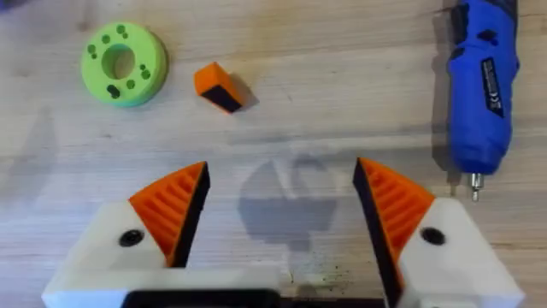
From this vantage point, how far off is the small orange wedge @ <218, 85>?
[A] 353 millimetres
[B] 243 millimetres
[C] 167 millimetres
B
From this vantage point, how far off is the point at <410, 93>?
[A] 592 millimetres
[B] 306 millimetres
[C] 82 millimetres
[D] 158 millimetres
B
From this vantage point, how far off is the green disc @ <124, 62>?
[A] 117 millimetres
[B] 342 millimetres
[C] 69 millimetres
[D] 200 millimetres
B
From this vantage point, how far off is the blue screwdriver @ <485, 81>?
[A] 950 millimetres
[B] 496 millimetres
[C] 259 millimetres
C
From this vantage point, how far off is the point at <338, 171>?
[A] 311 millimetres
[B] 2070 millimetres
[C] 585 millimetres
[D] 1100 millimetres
A
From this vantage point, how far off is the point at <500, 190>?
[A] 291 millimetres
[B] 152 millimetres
A
